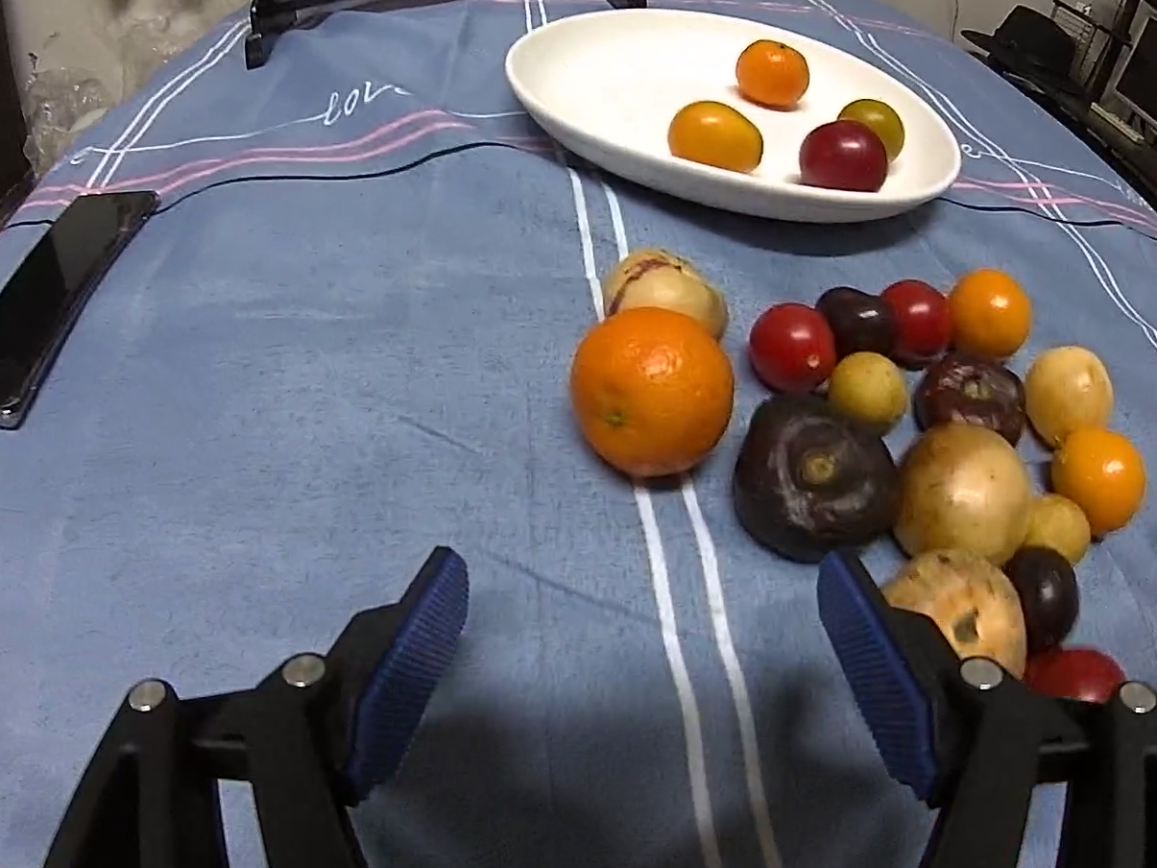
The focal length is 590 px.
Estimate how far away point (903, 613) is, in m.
0.089
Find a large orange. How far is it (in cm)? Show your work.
Position in the image: (653, 385)
Endpoints: (651, 307), (651, 476)
Apparent size = 476 - 307 = 169 px
Physical size ≈ 4.3 cm
Distance = focal length · physical size / apparent size = 590 · 4.3 / 169 = 15.0 cm
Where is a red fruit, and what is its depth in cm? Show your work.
Position in the image: (792, 350)
Endpoints: (749, 347), (835, 347)
Apparent size = 835 - 749 = 86 px
Physical size ≈ 2.7 cm
Distance = focal length · physical size / apparent size = 590 · 2.7 / 86 = 18.5 cm
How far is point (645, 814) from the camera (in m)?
0.107
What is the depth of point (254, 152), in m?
0.253
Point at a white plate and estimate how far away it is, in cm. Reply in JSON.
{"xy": [605, 82], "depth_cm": 31.5}
